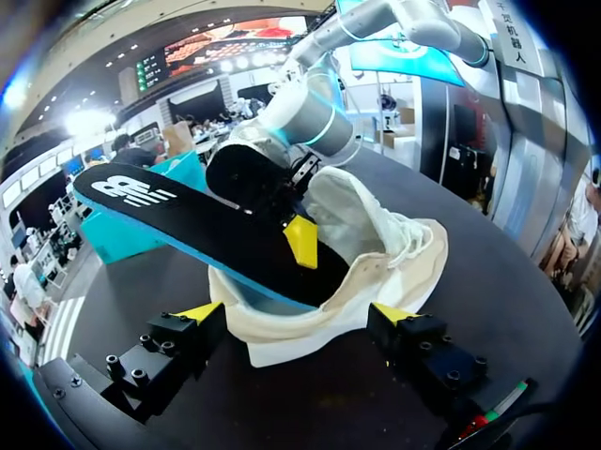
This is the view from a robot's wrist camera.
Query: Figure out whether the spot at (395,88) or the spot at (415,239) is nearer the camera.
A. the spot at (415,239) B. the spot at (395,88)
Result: A
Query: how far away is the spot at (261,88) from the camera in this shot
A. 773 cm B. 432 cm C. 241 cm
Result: B
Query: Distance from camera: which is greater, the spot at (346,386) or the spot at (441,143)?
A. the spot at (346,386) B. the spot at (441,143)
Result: B
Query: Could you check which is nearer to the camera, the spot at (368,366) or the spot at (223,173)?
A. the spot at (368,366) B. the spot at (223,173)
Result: A
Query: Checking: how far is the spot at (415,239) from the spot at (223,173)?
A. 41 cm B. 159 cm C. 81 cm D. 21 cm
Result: D
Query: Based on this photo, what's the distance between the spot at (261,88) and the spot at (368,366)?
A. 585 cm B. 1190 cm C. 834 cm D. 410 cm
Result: A
